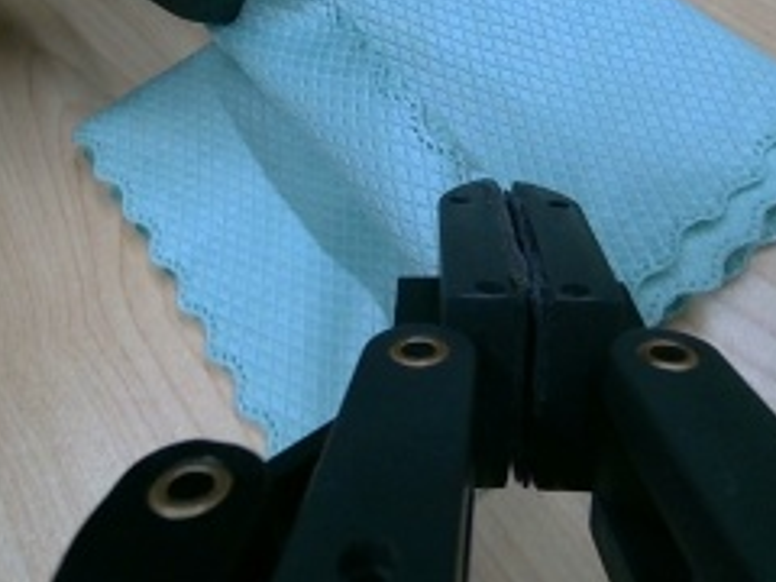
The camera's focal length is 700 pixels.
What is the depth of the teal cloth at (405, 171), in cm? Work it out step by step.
Actual span ≈ 12.6 cm
Endpoints: (184, 309), (678, 1)
Apparent span = sqrt((678 - 184)^2 + (309 - 1)^2) = 582 px
Distance = focal length * actual span / apparent span = 700 * 12.6 / 582 = 15.2 cm
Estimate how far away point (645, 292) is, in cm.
11.5
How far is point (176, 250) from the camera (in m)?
0.150
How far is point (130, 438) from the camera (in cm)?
13.1
